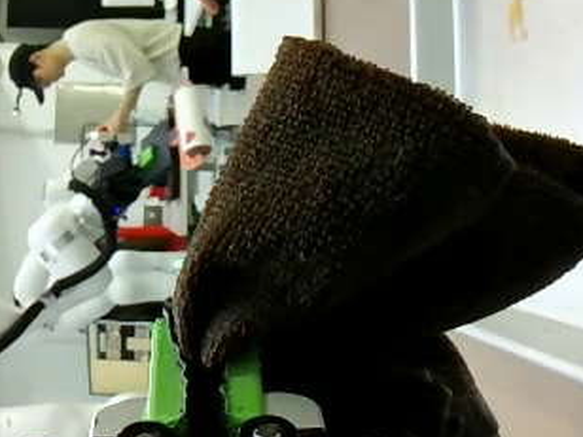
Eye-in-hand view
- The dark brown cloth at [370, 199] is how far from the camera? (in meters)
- It's about 0.111 m away.
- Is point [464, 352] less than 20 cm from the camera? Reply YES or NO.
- NO
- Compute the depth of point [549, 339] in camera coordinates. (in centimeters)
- I'd say 32.1 cm.
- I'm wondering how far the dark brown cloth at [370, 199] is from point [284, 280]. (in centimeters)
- Around 2.0 cm, point to point.
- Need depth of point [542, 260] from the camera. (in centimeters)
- Depth: 12.9 cm.
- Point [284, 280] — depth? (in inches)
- The depth is 4.6 in.
